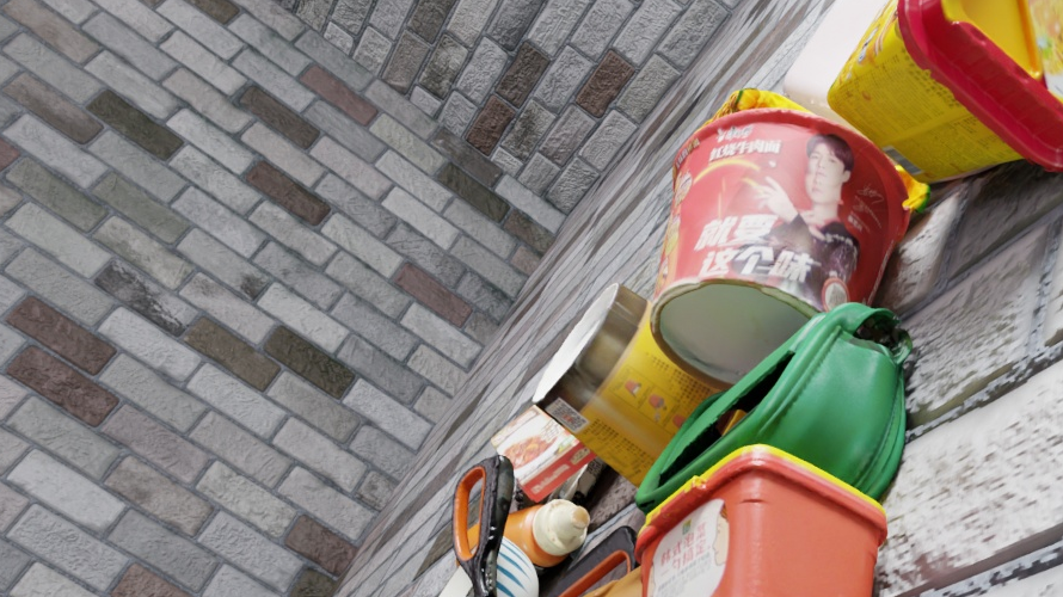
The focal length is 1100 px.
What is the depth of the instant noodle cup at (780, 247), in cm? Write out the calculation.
Endpoints: (737, 110), (737, 381)
Real span ≈ 14.8 cm
Span in pixels = 381 - 110 = 271 px
Depth = focal length * real span / span in pixels = 1100 * 14.8 / 271 = 60.1 cm
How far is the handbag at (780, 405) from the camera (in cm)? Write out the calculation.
Endpoints: (646, 474), (896, 474)
Real span ≈ 11.9 cm
Span in pixels = 896 - 646 = 250 px
Depth = focal length * real span / span in pixels = 1100 * 11.9 / 250 = 52.4 cm
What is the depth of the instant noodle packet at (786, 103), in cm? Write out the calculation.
Endpoints: (724, 102), (930, 192)
Real span ≈ 13.5 cm
Span in pixels = sqrt((930 - 724)^2 + (192 - 102)^2) = 225 px
Depth = focal length * real span / span in pixels = 1100 * 13.5 / 225 = 66.0 cm
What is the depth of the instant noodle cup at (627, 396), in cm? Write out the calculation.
Endpoints: (567, 335), (678, 429)
Real span ≈ 9.1 cm
Span in pixels = sqrt((678 - 567)^2 + (429 - 335)^2) = 145 px
Depth = focal length * real span / span in pixels = 1100 * 9.1 / 145 = 69.0 cm
